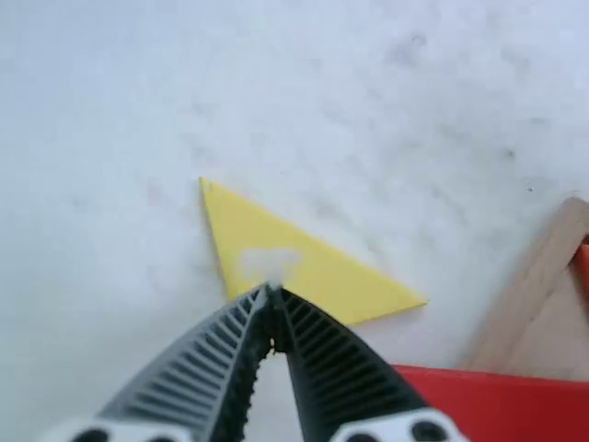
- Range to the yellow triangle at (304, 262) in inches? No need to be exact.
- About 6 inches.
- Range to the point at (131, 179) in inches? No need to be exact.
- About 7 inches.
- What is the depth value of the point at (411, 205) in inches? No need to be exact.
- About 6 inches.
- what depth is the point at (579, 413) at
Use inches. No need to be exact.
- About 5 inches.
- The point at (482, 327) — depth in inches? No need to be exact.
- About 6 inches.
